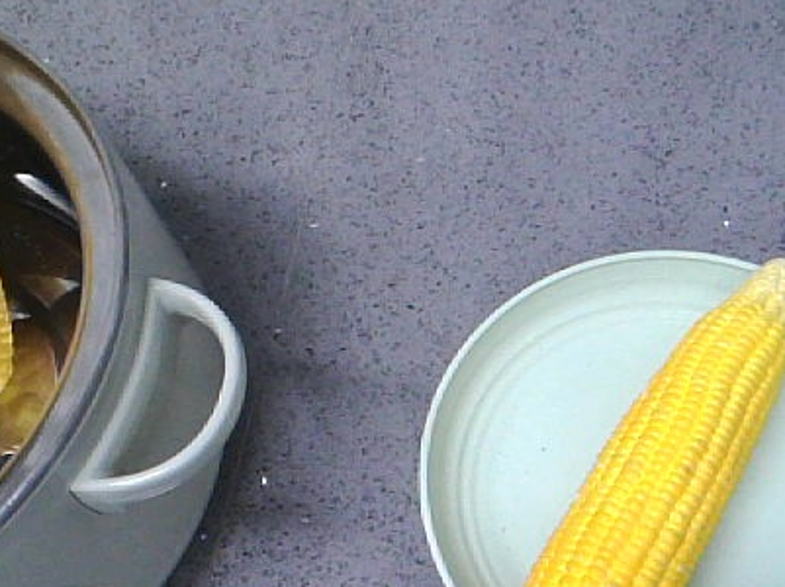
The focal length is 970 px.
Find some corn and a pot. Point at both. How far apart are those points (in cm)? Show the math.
Corn: pixel (611, 574), depth: about 33.7 cm
Pot: pixel (94, 505), depth: about 28.8 cm
Offset across the image: about 16.4 cm
Depth offset = 33.7 - 28.8 = 4.9 cm
Distance = sqrt(offset across the image^2 + depth offset^2) = sqrt(16.4^2 + 4.9^2) = 17.1 cm
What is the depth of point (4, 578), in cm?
28.2
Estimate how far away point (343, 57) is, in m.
0.505
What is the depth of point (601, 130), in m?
0.478
